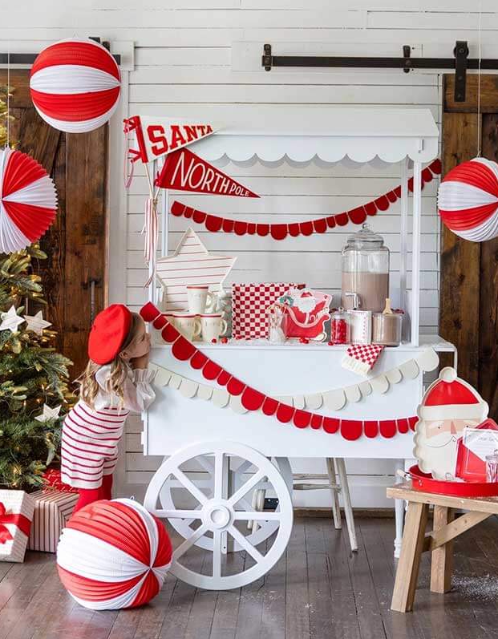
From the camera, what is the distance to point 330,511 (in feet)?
15.0

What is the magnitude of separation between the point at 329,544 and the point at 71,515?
119 centimetres

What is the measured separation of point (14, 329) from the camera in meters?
4.05

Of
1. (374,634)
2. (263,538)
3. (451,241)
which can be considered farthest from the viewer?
(451,241)

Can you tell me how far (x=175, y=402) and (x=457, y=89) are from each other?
2.24m

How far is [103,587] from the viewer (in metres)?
3.10

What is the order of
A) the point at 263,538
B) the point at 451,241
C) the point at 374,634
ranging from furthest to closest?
the point at 451,241
the point at 263,538
the point at 374,634

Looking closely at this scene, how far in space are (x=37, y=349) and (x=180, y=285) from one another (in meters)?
0.92

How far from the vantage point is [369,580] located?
11.6 ft

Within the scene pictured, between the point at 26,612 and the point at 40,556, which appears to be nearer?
the point at 26,612

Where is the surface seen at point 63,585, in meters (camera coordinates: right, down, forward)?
(-0.71, 1.02, 3.44)

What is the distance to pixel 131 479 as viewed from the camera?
4673mm

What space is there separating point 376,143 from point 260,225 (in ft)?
3.87

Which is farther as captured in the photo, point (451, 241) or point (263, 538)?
point (451, 241)

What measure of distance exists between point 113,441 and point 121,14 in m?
2.27

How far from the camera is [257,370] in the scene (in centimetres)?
348

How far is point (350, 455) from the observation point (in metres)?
3.50

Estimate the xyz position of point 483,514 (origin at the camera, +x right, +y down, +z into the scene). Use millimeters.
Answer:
(804, 667, 3034)

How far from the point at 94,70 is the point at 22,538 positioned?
6.46ft

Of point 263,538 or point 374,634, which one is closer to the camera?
point 374,634

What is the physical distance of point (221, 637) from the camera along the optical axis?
296 centimetres

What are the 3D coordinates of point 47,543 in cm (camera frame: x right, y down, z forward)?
(-88, 98, 393)

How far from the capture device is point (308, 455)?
11.5 feet
